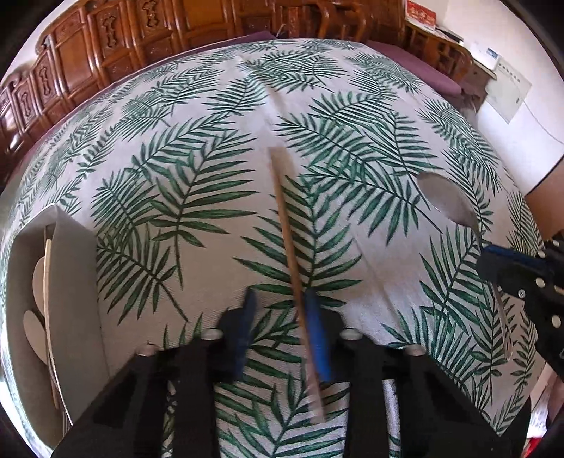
Q: What's the camera depth reading for the surface at (105, 258)? Tell me briefly.
A: Maybe 0.137 m.
Q: Find the depth of the surface at (292, 257). Tell me briefly.
A: Depth: 0.140 m.
Q: Please report how much more distance separates the camera from the surface at (356, 64) than from the surface at (408, 279). Tell me briefly.
A: The surface at (356, 64) is farther by 0.153 m.
